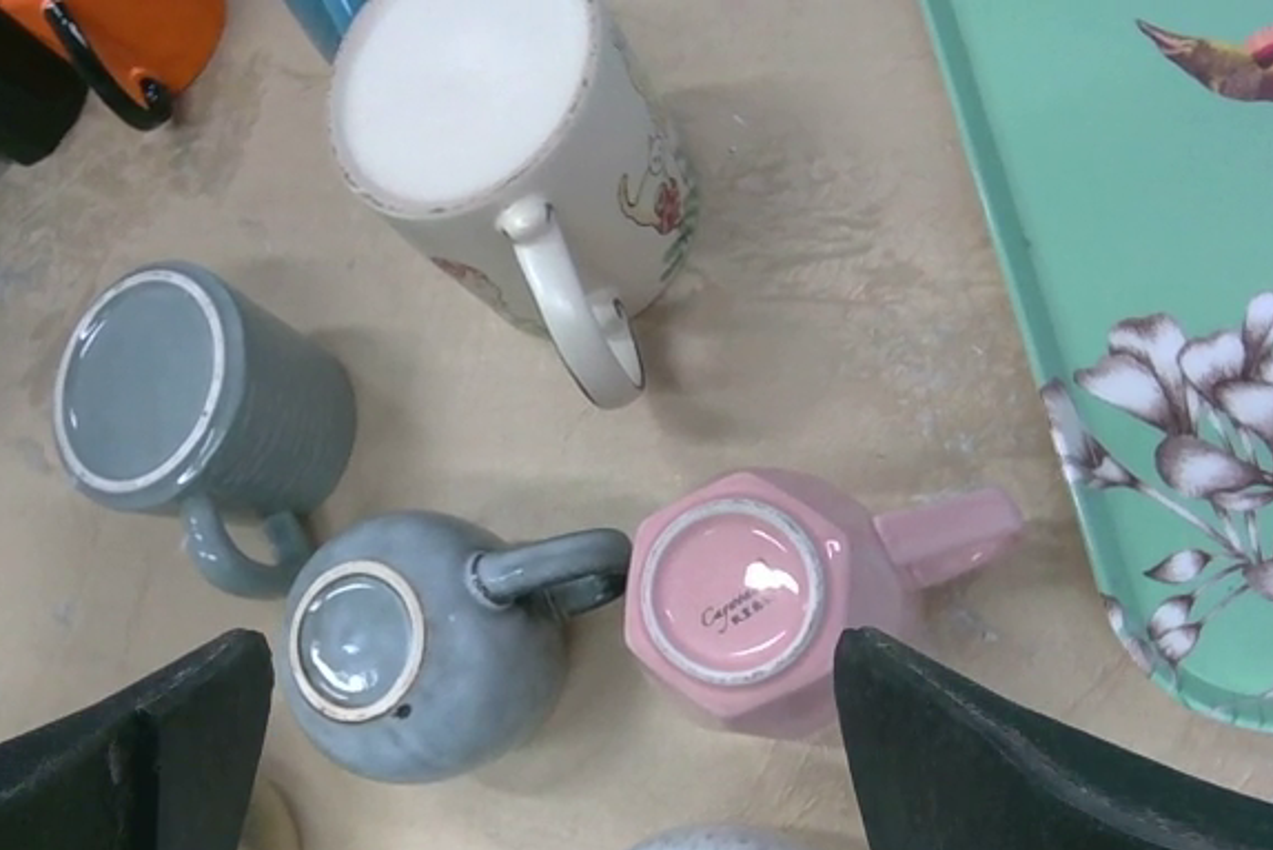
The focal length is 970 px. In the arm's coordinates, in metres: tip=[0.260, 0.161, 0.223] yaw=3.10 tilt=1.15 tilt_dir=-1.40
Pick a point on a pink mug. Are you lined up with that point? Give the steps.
Pink mug: pixel (768, 567)
Going straight down, the gripper lands at: (724, 684)
Error right in the image ≈ 0.012 m
Error up in the image ≈ 0.029 m
Image right, in the arm's axes = (cos(yaw), sin(yaw)) = (cos(3.10), sin(3.10)) = (-0.999, 0.042)
Image up, in the arm's axes = (-sin(yaw), cos(yaw)) = (-0.042, -0.999)
Move = error right × image right + error up × image up = 0.012 × (-0.999, 0.042) + 0.029 × (-0.042, -0.999) = (-0.013, -0.028) m
Goal = tip + move = (0.260, 0.161) + (-0.013, -0.028) = (0.247, 0.133) m
Length of the move = √((-0.013)² + (-0.028)²) = 0.031 m
Lined up (within 0.02 m)? 0.031 ≥ 0.02, so no
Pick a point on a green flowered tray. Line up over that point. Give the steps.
Green flowered tray: pixel (1225, 145)
Going straight down, the gripper lands at: (724, 684)
Error right in the image ≈ 0.144 m
Error up in the image ≈ 0.175 m
Image right, in the arm's axes = (cos(yaw), sin(yaw)) = (cos(3.10), sin(3.10)) = (-0.999, 0.042)
Image up, in the arm's axes = (-sin(yaw), cos(yaw)) = (-0.042, -0.999)
Move = error right × image right + error up × image up = 0.144 × (-0.999, 0.042) + 0.175 × (-0.042, -0.999) = (-0.151, -0.169) m
Goal = tip + move = (0.260, 0.161) + (-0.151, -0.169) = (0.109, -0.008) m
Length of the move = √((-0.151)² + (-0.169)²) = 0.227 m
Lined up to begin with (within 0.02 m)? 0.227 ≥ 0.02, so no
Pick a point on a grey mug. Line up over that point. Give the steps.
Grey mug: pixel (200, 398)
Going straight down, the gripper lands at: (724, 684)
Error right in the image ≈ -0.203 m
Error up in the image ≈ 0.113 m
Image right, in the arm's axes = (cos(yaw), sin(yaw)) = (cos(3.10), sin(3.10)) = (-0.999, 0.042)
Image up, in the arm's axes = (-sin(yaw), cos(yaw)) = (-0.042, -0.999)
Move = error right × image right + error up × image up = -0.203 × (-0.999, 0.042) + 0.113 × (-0.042, -0.999) = (0.198, -0.121) m
Goal = tip + move = (0.260, 0.161) + (0.198, -0.121) = (0.458, 0.040) m
Length of the move = √(0.198² + (-0.121)²) = 0.232 m
Lined up to begin with (within 0.02 m)? 0.232 ≥ 0.02, so no
